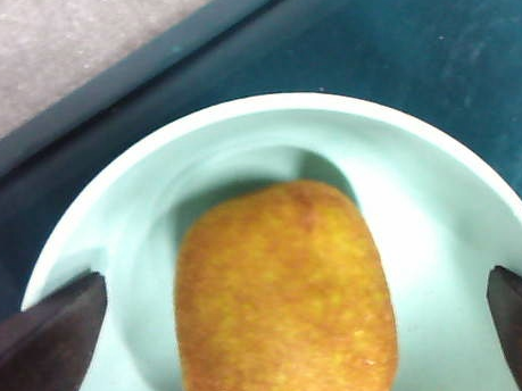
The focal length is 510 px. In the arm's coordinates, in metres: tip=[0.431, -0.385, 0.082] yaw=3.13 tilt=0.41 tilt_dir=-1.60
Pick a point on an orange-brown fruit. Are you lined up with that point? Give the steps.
Orange-brown fruit: at (284, 313)
Where the gripper would land: (304, 283)
Gap right in the picture ≈ -0.005 m
Gap up in the picture ≈ -0.007 m
Picture right, in the arm's axes = (cos(yaw), sin(yaw)) = (cos(3.13), sin(3.13)) = (-1.000, 0.012)
Picture up, in the arm's axes = (-sin(yaw), cos(yaw)) = (-0.012, -1.000)
Move = gap right * picture right + gap up * picture up = -0.005 * (-1.000, 0.012) + (-0.007) * (-0.012, -1.000) = (0.005, 0.007) m
Target = tip + move = (0.431, -0.385) + (0.005, 0.007) = (0.436, -0.378) m
Distance to move = sqrt(0.005^2 + 0.007^2) = 0.009 m
Lined up (within 0.02 m)? 0.009 < 0.02, so yes
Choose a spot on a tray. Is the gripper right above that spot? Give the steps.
Tray: at (474, 34)
Where the gripper would land: (304, 283)
Gap right in the picture ≈ 0.057 m
Gap up in the picture ≈ 0.074 m
Picture right, in the arm's axes = (cos(yaw), sin(yaw)) = (cos(3.13), sin(3.13)) = (-1.000, 0.012)
Picture up, in the arm's axes = (-sin(yaw), cos(yaw)) = (-0.012, -1.000)
Move = gap right * picture right + gap up * picture up = 0.057 * (-1.000, 0.012) + 0.074 * (-0.012, -1.000) = (-0.058, -0.073) m
Target = tip + move = (0.431, -0.385) + (-0.058, -0.073) = (0.373, -0.458) m
Distance to move = sqrt((-0.058)^2 + (-0.073)^2) = 0.093 m
Lined up (within 0.02 m)? 0.093 >= 0.02, so no
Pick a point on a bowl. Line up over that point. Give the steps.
Bowl: at (439, 193)
Where the gripper would land: (304, 283)
Gap right in the picture ≈ 0.039 m
Gap up in the picture ≈ 0.020 m
Picture right, in the arm's axes = (cos(yaw), sin(yaw)) = (cos(3.13), sin(3.13)) = (-1.000, 0.012)
Picture up, in the arm's axes = (-sin(yaw), cos(yaw)) = (-0.012, -1.000)
Move = gap right * picture right + gap up * picture up = 0.039 * (-1.000, 0.012) + 0.020 * (-0.012, -1.000) = (-0.039, -0.020) m
Target = tip + move = (0.431, -0.385) + (-0.039, -0.020) = (0.392, -0.405) m
Distance to move = sqrt((-0.039)^2 + (-0.020)^2) = 0.044 m
Lined up already (within 0.02 m)? 0.044 >= 0.02, so no
